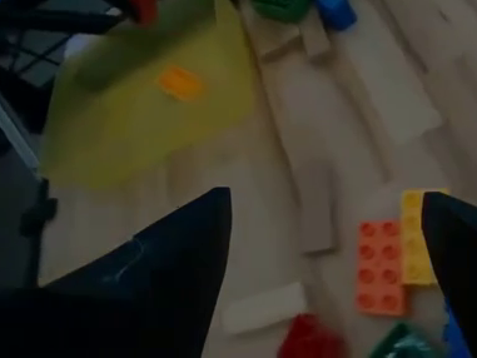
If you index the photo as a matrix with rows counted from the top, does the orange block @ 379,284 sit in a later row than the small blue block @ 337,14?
yes
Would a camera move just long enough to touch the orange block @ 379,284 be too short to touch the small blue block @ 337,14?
yes
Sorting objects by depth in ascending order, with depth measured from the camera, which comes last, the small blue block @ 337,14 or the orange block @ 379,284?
the small blue block
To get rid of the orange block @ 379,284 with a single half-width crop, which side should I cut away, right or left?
right
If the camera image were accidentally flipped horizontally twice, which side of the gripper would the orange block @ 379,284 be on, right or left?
right
